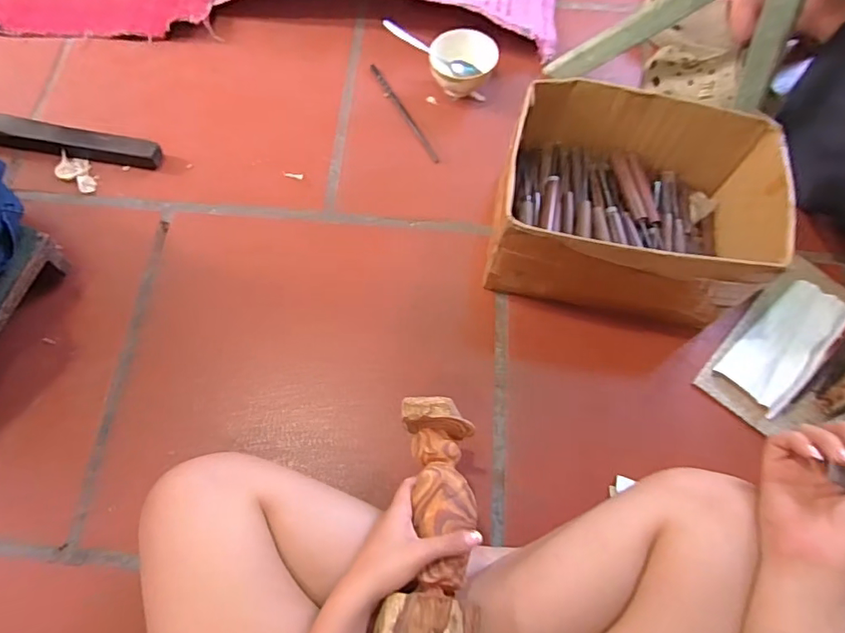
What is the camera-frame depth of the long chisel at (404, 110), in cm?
81.7
